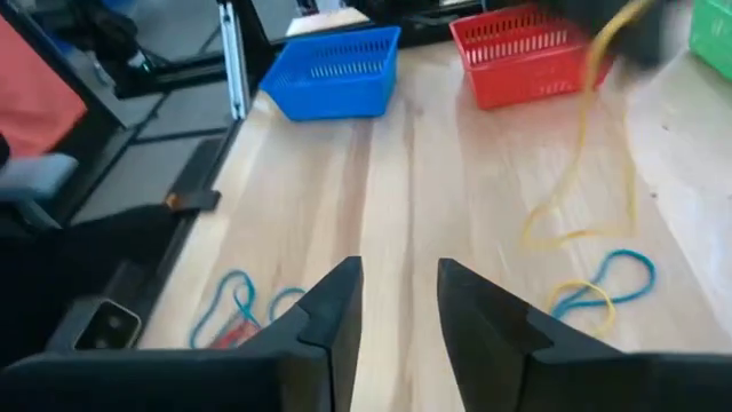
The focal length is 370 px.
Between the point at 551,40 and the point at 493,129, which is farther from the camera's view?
the point at 551,40

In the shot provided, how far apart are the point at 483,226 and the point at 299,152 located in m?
0.226

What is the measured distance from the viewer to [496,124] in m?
0.381

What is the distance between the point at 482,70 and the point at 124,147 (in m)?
2.365

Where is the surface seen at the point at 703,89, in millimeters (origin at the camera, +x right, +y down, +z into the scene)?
(317, -111, 346)

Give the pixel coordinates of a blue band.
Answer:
[605, 284]

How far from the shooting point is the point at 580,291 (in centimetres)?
25.3

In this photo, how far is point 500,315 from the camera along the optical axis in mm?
71

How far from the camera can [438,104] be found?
1.395 ft

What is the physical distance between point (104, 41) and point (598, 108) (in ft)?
2.231

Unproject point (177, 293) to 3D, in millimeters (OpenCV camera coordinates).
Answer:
(-171, 78, 333)

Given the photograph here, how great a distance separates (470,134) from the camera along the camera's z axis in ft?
1.246

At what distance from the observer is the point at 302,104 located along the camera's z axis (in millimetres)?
438

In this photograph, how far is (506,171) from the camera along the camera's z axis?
337 mm

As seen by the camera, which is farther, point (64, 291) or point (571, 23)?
point (64, 291)

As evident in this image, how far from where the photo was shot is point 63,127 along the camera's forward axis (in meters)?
1.923

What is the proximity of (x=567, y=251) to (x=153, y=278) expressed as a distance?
0.363m

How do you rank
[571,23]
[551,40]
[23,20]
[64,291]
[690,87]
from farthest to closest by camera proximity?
1. [23,20]
2. [64,291]
3. [551,40]
4. [690,87]
5. [571,23]
